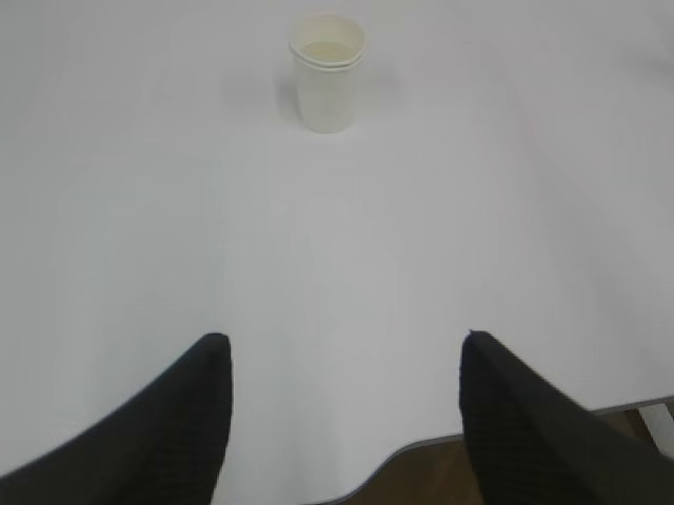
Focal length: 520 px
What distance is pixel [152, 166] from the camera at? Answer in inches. Close to 18.6 in.
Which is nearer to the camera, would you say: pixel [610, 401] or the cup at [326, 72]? Pixel [610, 401] is the nearer one.
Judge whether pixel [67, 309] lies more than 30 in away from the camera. No
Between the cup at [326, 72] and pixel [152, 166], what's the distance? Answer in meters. It's about 0.179 m.
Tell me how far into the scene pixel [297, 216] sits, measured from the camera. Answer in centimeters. Maybe 44.6 cm.
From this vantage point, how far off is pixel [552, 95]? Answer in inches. I'd estimate 21.5 in.
